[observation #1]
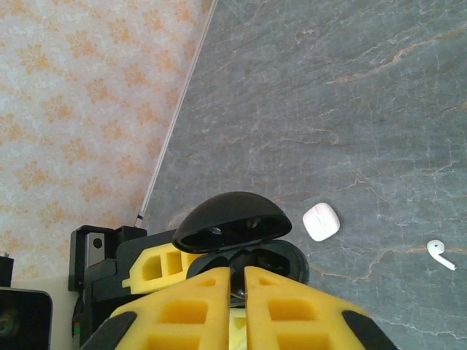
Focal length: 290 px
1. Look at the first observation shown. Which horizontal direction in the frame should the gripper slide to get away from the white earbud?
left
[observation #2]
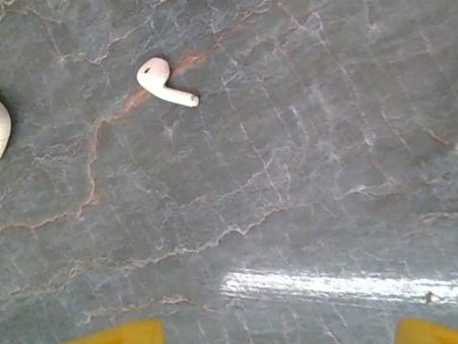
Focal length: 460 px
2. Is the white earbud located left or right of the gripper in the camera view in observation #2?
left
